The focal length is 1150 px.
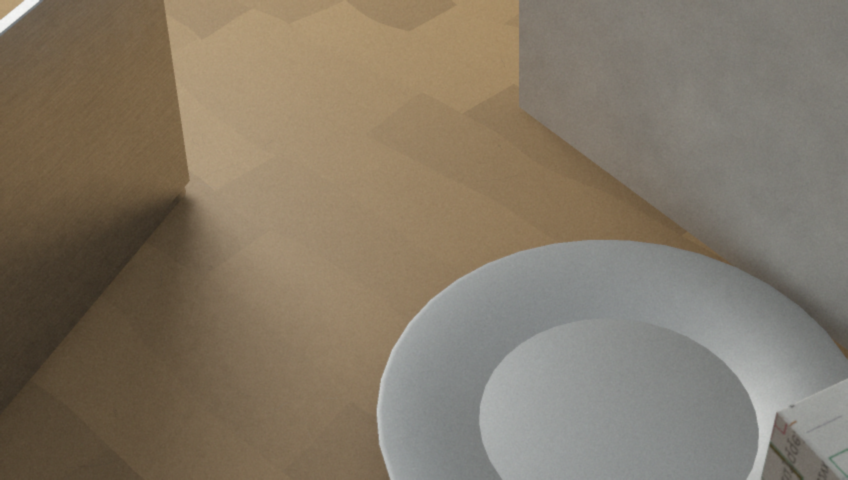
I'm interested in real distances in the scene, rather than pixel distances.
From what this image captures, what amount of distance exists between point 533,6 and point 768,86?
0.208 meters

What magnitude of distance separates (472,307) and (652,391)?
115 millimetres

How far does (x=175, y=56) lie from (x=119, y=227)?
252mm

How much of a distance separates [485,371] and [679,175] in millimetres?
183

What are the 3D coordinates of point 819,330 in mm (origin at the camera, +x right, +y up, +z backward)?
(222, -51, -642)

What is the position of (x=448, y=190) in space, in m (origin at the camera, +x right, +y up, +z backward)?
(0.017, 0.034, -0.780)

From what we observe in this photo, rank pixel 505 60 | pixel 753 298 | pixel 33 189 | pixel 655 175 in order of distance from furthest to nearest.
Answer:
pixel 505 60, pixel 655 175, pixel 753 298, pixel 33 189

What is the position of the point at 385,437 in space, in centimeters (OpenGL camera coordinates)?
(-2.0, -10.4, -60.3)

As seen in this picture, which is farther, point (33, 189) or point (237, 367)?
point (237, 367)

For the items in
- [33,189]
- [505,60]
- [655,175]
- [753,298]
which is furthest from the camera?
[505,60]

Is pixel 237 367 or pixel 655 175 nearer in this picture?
pixel 237 367

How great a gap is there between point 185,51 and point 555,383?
1.500ft

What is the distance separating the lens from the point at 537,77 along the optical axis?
810 mm

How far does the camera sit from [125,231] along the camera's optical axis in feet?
2.376

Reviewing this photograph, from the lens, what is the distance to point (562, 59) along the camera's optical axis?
77.4 cm

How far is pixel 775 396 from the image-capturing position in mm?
621

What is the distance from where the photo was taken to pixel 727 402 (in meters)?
0.625

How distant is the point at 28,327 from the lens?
651mm

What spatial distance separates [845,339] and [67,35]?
46.1 centimetres

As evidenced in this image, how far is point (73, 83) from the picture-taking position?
0.625m

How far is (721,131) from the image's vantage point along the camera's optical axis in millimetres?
667

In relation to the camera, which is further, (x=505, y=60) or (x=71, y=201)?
(x=505, y=60)

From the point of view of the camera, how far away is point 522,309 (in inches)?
26.71
